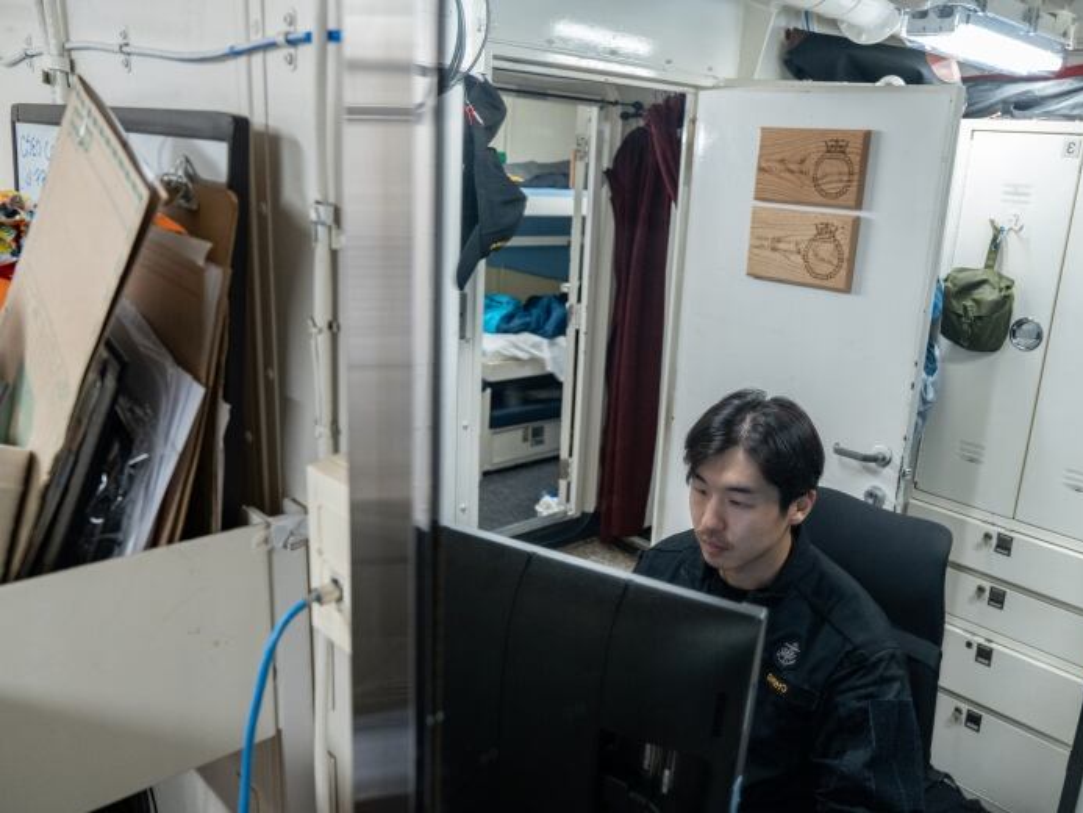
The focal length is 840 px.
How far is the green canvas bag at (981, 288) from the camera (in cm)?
224.2
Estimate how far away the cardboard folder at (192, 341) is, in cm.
91.6
